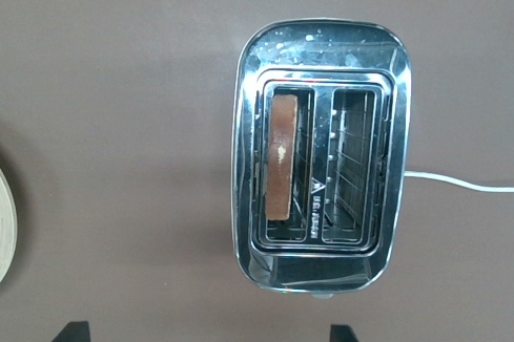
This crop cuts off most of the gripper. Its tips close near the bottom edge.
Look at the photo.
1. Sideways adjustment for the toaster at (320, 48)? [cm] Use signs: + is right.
7.9
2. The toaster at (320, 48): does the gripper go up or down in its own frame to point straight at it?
up
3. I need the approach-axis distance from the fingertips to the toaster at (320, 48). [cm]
19.8
